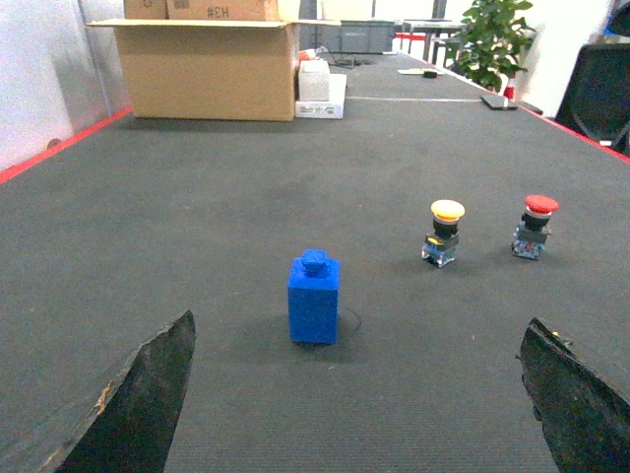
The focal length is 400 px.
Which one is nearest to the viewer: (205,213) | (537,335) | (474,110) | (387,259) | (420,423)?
(537,335)

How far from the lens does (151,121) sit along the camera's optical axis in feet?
3.624

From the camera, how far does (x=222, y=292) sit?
1.525ft

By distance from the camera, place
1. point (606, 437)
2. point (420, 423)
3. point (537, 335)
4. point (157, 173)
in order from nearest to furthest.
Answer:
1. point (606, 437)
2. point (537, 335)
3. point (420, 423)
4. point (157, 173)

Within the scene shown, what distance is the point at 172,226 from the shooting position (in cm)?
60.5

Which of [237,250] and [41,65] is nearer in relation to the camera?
[237,250]

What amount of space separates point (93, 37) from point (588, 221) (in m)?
1.264

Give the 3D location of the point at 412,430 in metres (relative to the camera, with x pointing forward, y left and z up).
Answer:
(0.318, -0.071, -0.148)

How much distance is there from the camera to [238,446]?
0.998 feet

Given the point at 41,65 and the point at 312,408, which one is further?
the point at 41,65

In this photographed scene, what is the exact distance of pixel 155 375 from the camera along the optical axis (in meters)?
0.082

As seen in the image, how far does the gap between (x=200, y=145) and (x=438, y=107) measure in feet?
2.657

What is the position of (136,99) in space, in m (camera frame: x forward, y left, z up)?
(1.089, 0.517, 0.405)

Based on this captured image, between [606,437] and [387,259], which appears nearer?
[606,437]

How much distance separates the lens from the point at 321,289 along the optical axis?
35.8 cm

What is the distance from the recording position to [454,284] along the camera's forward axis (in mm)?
480

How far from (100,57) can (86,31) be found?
7.8 centimetres

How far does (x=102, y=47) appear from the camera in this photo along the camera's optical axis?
3.708ft

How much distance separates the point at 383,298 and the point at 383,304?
12mm

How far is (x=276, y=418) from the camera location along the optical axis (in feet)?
1.067

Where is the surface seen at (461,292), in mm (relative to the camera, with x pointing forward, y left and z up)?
(469, -162, -55)

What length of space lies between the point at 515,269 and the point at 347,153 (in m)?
0.502

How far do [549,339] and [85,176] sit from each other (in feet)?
2.837
